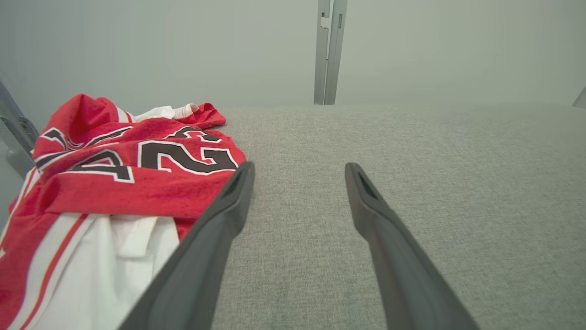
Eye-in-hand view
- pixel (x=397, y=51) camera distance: 26.2 in.
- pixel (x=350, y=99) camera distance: 29.5 in.
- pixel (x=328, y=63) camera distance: 26.8 in.
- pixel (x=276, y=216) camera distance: 8.4 in.
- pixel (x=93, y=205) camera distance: 5.3 in.
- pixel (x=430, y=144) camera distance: 12.1 in.
